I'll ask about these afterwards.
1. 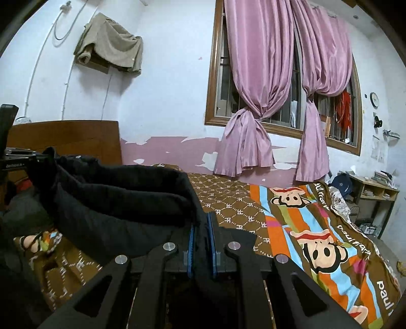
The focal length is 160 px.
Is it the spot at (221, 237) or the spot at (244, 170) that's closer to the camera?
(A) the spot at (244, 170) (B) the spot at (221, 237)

B

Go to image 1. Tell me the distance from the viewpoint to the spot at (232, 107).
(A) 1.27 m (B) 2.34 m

A

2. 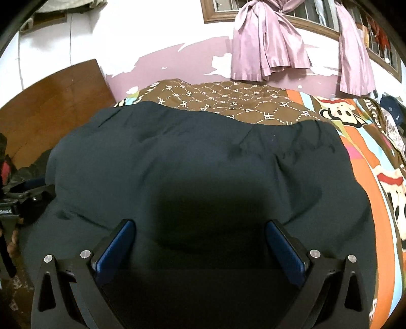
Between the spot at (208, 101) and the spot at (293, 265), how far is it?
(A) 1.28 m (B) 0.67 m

B

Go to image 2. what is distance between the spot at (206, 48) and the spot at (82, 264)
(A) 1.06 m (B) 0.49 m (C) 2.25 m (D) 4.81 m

A

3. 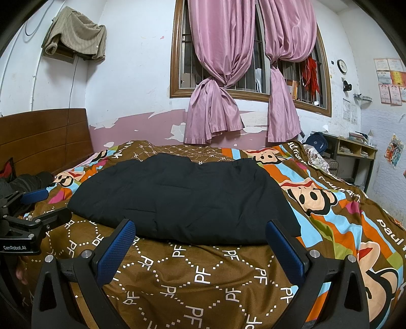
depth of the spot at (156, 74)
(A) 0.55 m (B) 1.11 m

B

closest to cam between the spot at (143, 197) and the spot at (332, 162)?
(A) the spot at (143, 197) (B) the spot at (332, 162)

A

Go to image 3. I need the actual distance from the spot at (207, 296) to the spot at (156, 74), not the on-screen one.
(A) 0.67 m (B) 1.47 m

B

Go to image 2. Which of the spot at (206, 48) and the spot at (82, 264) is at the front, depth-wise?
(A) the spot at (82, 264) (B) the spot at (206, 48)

A

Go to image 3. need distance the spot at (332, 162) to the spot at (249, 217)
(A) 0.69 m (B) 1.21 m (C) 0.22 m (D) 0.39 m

B

